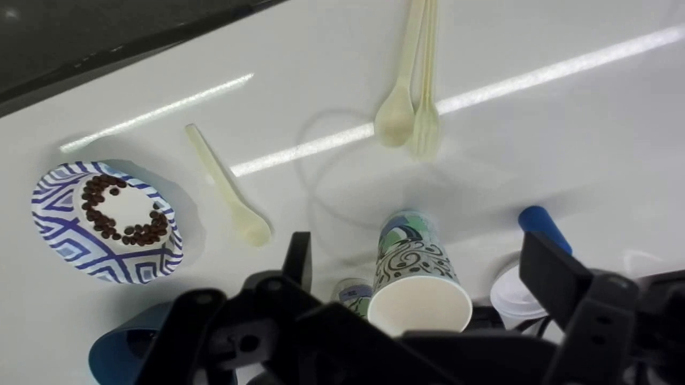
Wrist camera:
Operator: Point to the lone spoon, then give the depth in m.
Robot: (230, 198), 0.41m
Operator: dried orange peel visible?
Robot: No
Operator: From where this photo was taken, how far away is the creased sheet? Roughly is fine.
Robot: Not in this picture
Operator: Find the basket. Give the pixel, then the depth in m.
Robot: Not in frame
